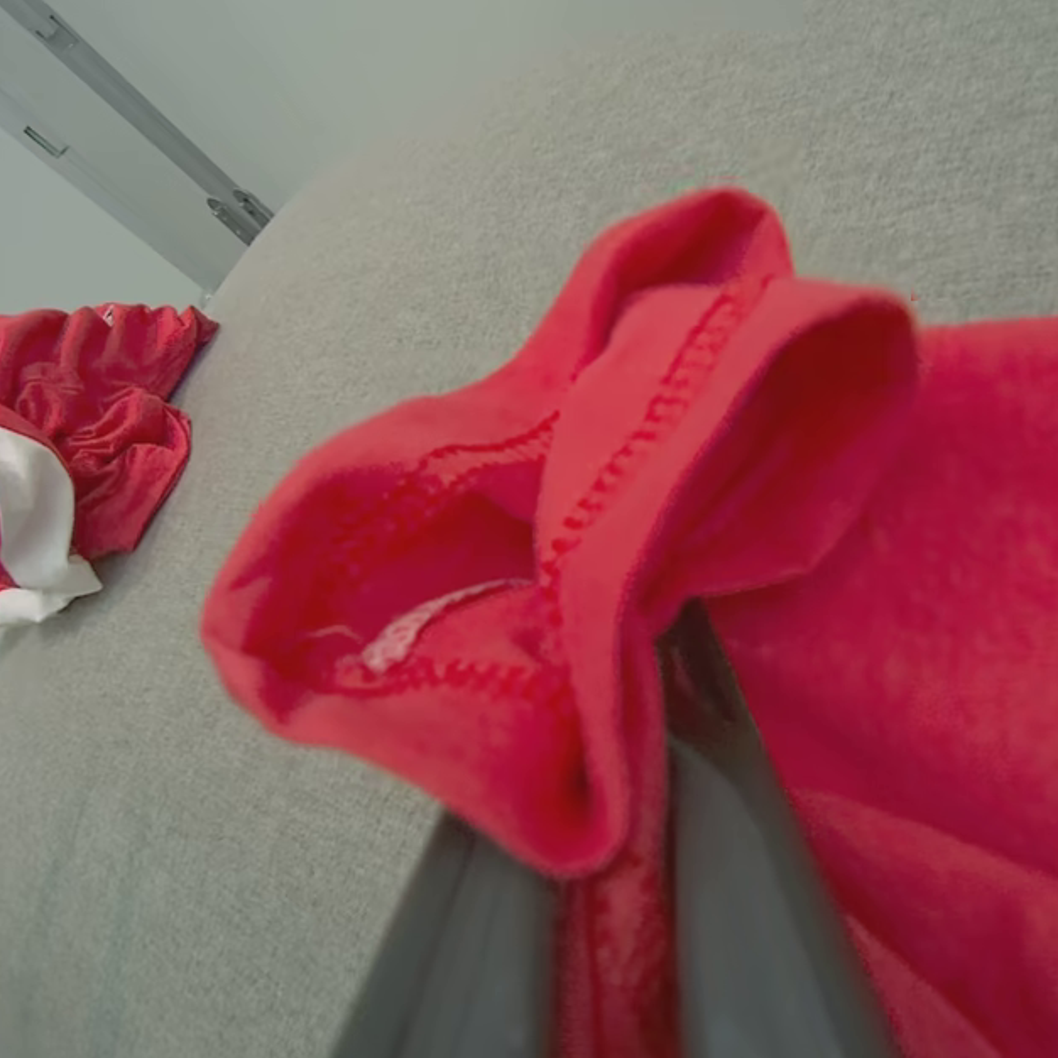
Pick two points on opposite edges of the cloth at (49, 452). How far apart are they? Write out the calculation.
Real span ~ 13.5 cm
Endpoints: (37, 312), (63, 608)
Apparent span = sqrt((63 - 37)**2 + (608 - 312)**2) = 297 px
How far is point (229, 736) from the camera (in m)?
0.253
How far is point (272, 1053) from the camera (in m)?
0.193
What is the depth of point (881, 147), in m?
0.211
